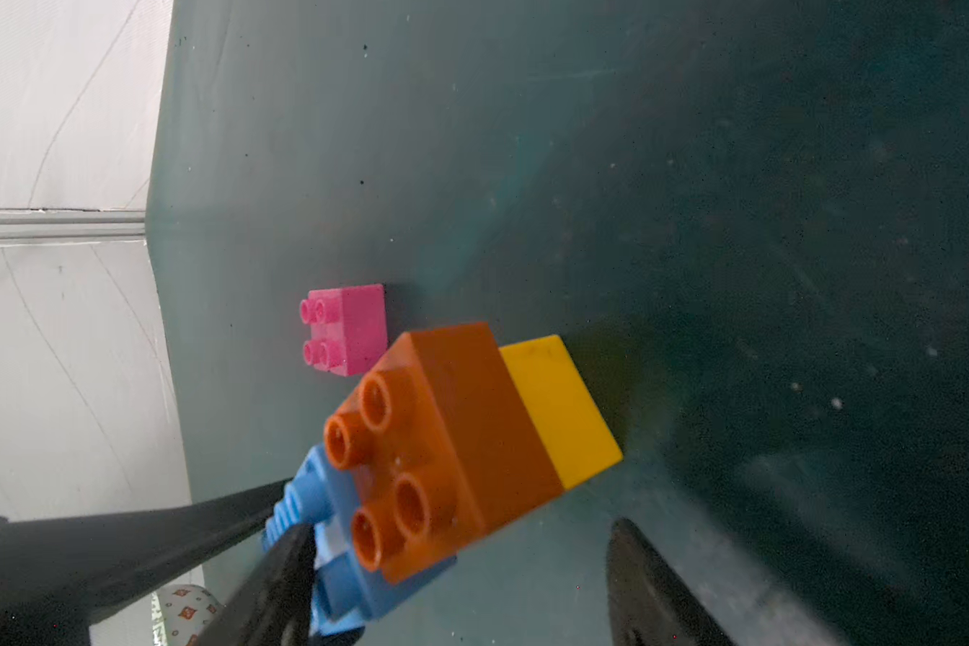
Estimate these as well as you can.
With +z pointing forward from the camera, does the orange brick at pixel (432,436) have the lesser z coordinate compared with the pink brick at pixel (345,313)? Yes
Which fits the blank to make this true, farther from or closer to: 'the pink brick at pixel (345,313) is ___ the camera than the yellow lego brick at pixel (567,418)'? Farther from
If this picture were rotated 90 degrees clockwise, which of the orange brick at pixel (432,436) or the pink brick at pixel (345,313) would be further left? The orange brick
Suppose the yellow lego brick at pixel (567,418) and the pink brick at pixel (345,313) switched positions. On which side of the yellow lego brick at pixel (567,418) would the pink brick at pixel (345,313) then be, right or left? Right
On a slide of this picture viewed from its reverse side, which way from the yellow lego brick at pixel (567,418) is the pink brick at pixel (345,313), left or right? Right
